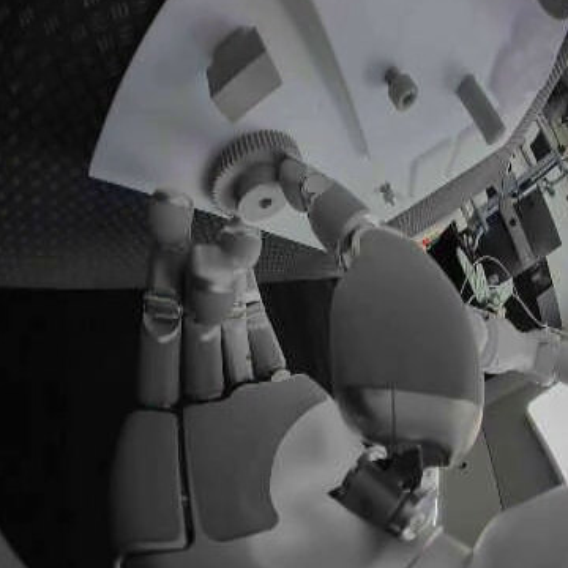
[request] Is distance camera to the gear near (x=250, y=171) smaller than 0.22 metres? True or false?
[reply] true
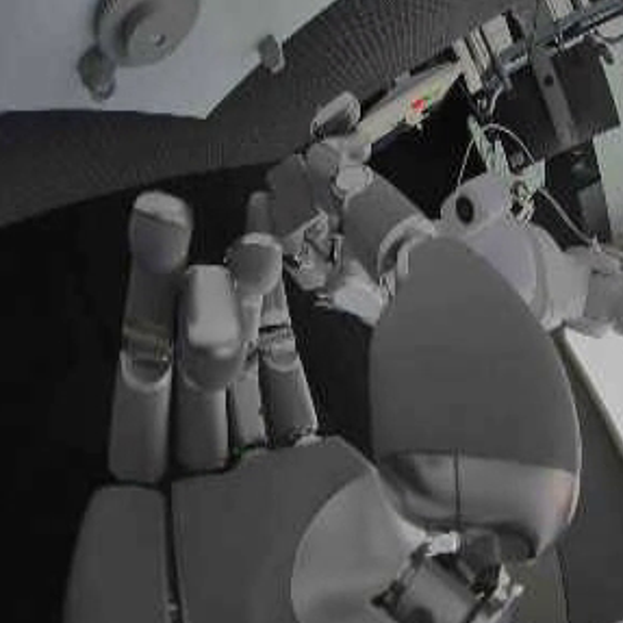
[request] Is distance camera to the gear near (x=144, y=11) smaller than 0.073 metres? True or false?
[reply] false
